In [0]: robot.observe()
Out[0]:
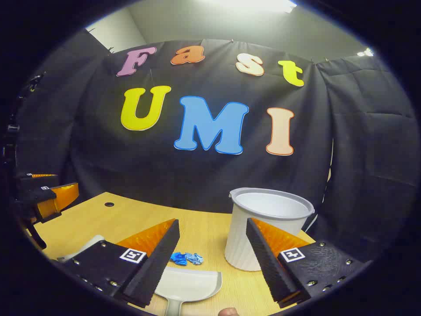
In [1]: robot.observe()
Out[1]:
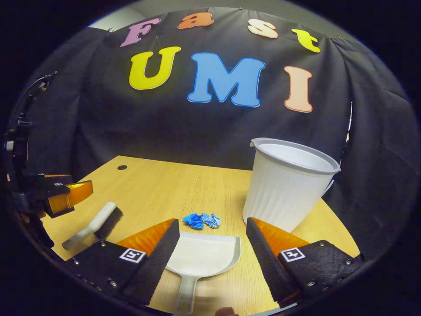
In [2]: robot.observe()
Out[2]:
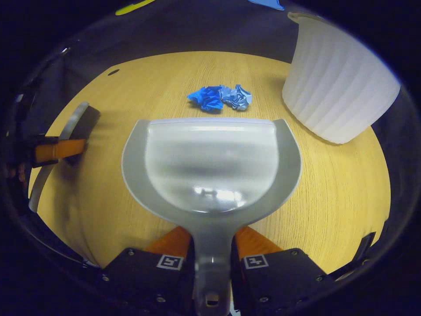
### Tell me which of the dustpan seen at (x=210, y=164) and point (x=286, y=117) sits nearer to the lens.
dustpan seen at (x=210, y=164)

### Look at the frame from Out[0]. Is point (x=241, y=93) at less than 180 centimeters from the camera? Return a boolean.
True

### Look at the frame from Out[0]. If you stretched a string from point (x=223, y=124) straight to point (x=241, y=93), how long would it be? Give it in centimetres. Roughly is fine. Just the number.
25

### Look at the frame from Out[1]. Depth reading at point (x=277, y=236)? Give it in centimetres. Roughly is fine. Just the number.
10

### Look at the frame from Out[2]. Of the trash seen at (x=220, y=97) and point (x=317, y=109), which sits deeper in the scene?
trash seen at (x=220, y=97)

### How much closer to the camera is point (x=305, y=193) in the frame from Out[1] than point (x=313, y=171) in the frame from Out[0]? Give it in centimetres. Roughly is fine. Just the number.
49

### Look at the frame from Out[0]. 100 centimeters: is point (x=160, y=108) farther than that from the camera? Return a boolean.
False

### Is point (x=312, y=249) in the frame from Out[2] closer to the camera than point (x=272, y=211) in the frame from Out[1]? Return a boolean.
True

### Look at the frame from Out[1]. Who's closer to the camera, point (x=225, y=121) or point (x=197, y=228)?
point (x=197, y=228)

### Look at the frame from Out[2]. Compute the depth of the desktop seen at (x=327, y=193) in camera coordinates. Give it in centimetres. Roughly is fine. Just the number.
17

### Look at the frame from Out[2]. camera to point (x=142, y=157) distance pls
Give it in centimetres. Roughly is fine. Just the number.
16

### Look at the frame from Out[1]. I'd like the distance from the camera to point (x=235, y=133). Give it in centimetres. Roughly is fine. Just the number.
70

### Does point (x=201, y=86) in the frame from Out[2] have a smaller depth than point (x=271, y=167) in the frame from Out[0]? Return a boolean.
True

